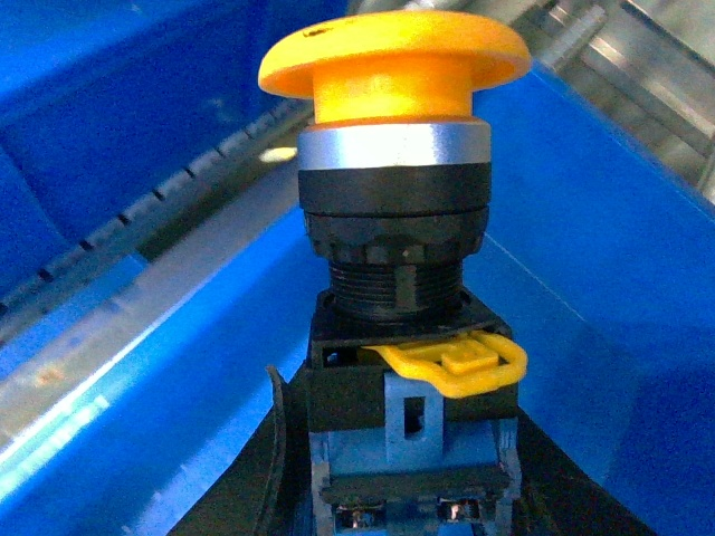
The yellow button at (393, 66) is less than 0.15 meters from camera, true?
Options: Yes | No
Yes
The spot at pixel (317, 326) is less than 0.1 meters from camera, true?
Options: Yes | No
Yes
The spot at pixel (334, 352) is less than 0.028 meters from camera, true?
Options: Yes | No
No
The spot at pixel (348, 149) is less than 0.036 meters from camera, true?
Options: No | Yes
No
The spot at pixel (297, 493) is less than 0.05 meters from camera, true?
Options: Yes | No
No
The spot at pixel (343, 484) is less than 0.04 meters from camera, true?
Options: No | Yes
No
Range to the spot at pixel (458, 211)?
Options: 0.065 meters | 0.108 meters
0.065 meters
